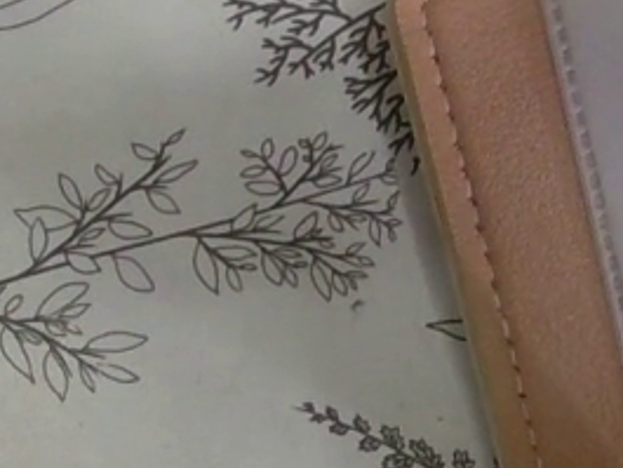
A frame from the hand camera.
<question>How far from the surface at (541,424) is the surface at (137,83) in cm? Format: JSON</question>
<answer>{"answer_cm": 6}</answer>
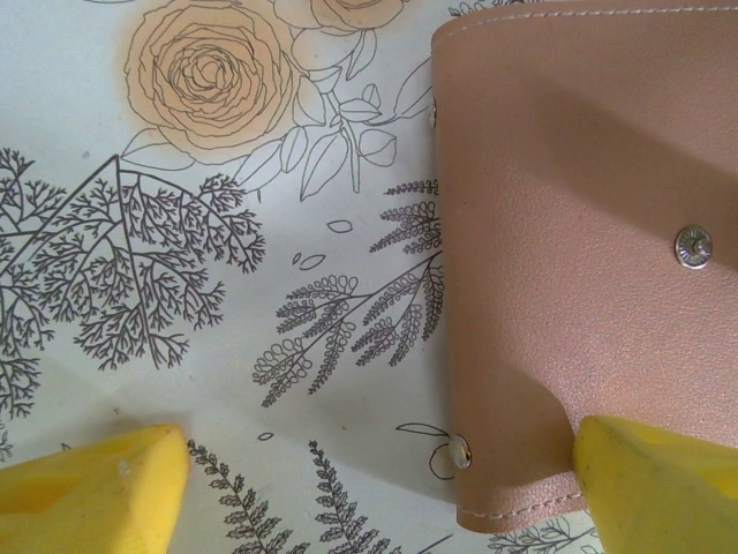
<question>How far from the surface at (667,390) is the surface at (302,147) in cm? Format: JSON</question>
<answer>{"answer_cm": 9}</answer>
